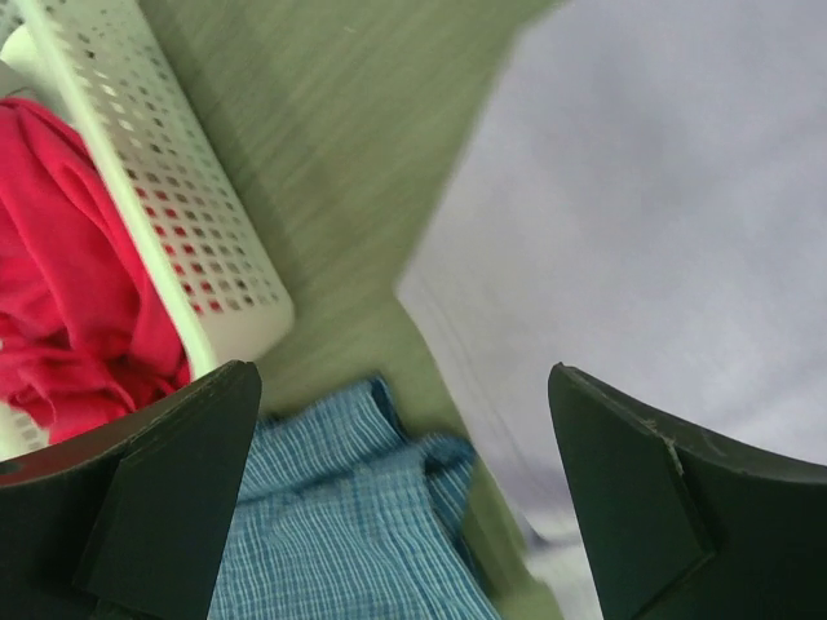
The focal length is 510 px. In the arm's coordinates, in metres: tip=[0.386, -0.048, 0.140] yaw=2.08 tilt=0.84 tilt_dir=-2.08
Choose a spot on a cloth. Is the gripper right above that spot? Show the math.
Cloth: pixel (352, 509)
Spot straight below the gripper: (530, 309)
Offset right in the image ≈ -0.086 m
Offset up in the image ≈ -0.118 m
Image right, in the arm's axes = (cos(yaw), sin(yaw)) = (cos(2.08), sin(2.08)) = (-0.487, 0.873)
Image up, in the arm's axes = (-sin(yaw), cos(yaw)) = (-0.873, -0.487)
Move = offset right × image right + offset up × image up = -0.086 × (-0.487, 0.873) + (-0.118) × (-0.873, -0.487) = (0.145, -0.018) m
Goal = tip + move = (0.386, -0.048) + (0.145, -0.018) = (0.531, -0.066) m
Length of the move = √(0.145² + (-0.018)²) = 0.146 m
Lined up (within 0.02 m)? 0.146 ≥ 0.02, so no
